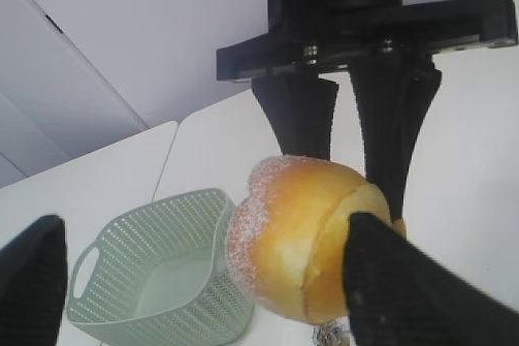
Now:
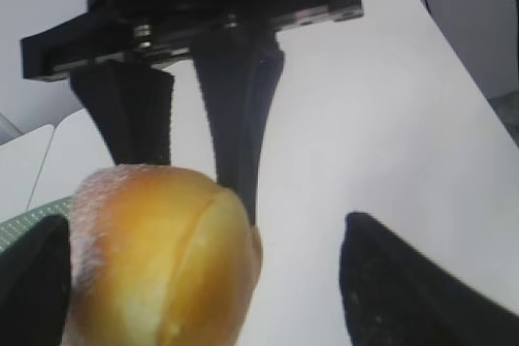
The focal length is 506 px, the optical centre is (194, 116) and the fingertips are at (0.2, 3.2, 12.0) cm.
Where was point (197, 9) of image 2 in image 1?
[359, 35]
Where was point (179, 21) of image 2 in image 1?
[342, 43]
